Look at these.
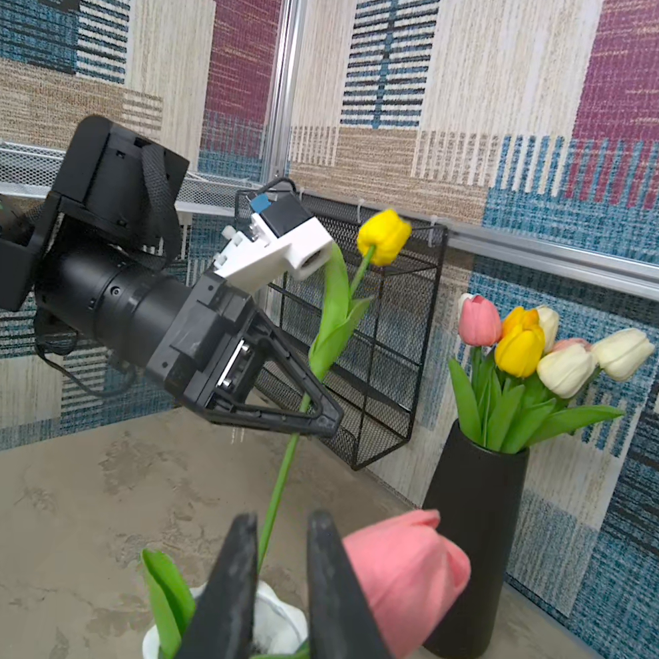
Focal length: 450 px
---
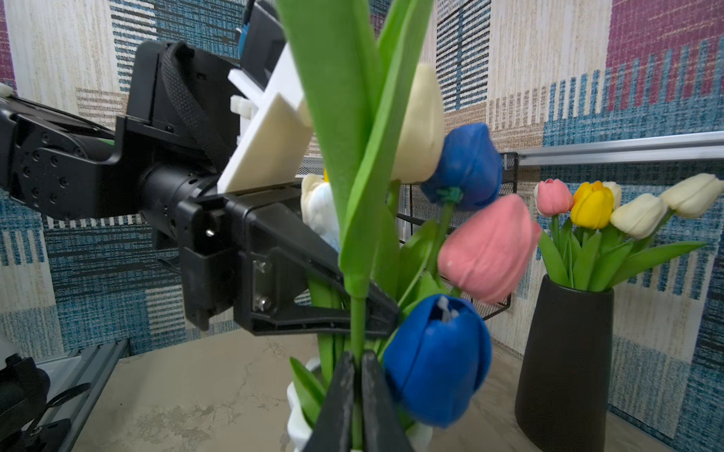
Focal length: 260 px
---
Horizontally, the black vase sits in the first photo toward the right.
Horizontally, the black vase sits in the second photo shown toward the right.
